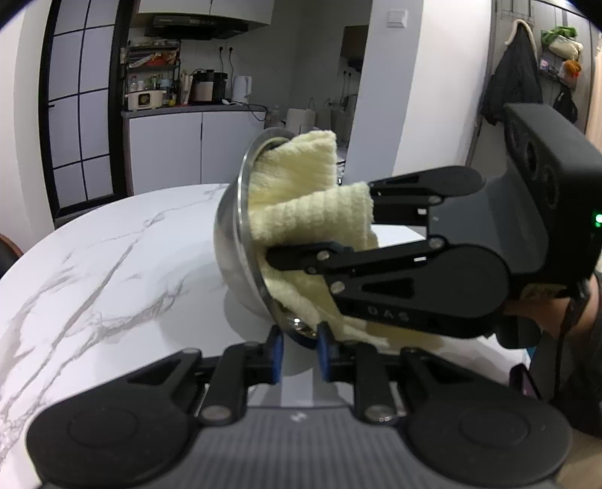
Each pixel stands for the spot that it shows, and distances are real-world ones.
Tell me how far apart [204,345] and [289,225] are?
0.10 m

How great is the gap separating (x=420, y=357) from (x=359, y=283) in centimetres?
4.7

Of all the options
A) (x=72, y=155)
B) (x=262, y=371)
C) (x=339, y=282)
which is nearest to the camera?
(x=262, y=371)

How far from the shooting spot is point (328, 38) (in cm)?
187.1

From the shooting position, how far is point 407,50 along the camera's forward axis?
2.534ft

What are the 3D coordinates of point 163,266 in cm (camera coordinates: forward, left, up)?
(24.1, 12.7, -0.2)

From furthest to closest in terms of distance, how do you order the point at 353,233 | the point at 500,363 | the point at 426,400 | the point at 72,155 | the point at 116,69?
1. the point at 72,155
2. the point at 116,69
3. the point at 500,363
4. the point at 353,233
5. the point at 426,400

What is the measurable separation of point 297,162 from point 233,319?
0.399 ft

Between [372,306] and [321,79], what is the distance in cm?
263.1

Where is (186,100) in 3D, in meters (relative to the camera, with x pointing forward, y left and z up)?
(1.716, 0.847, 1.250)

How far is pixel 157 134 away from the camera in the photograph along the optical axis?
1.46 meters

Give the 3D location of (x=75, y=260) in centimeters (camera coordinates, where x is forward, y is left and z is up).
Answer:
(22.3, 23.4, 0.4)

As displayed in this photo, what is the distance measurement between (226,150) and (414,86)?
55.69 inches

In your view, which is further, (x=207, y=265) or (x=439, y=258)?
(x=207, y=265)

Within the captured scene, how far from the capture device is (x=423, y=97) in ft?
2.95

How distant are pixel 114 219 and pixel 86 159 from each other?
2143mm

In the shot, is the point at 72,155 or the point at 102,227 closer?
the point at 102,227

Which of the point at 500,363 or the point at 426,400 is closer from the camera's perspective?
the point at 426,400

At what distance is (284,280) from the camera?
0.555ft

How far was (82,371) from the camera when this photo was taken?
13.3cm

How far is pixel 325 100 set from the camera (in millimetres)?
2165

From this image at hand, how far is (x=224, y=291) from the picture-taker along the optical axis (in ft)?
0.74

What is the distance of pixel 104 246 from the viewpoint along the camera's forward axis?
0.25 meters
